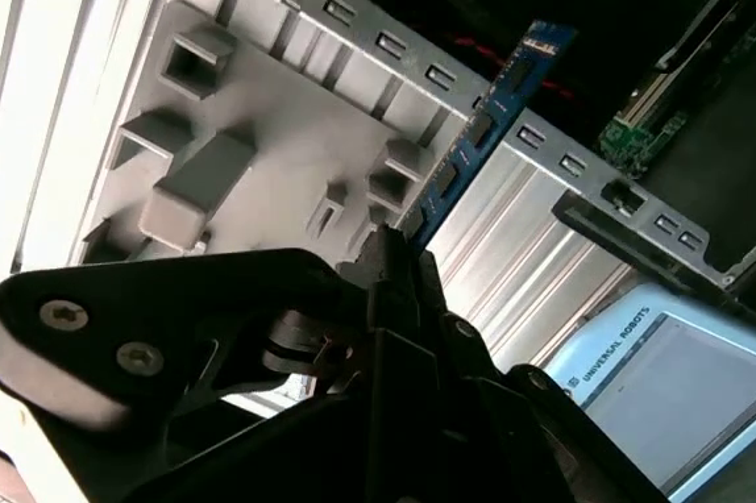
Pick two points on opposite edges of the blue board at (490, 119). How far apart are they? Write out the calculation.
Physical size ≈ 7.3 cm
Endpoints: (408, 238), (556, 25)
Apparent size = √((556 − 408)² + (238 − 25)²) = 259 px
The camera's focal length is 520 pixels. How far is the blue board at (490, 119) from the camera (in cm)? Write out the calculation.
Depth = focal length × physical size / apparent size = 520 × 7.3 / 259 = 14.7 cm
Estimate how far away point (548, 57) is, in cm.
14.3
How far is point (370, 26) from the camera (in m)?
0.190
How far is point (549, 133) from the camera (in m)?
0.208
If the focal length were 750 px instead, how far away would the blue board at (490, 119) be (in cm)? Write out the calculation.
Depth = focal length × physical size / apparent size = 750 × 7.3 / 259 = 21.1 cm
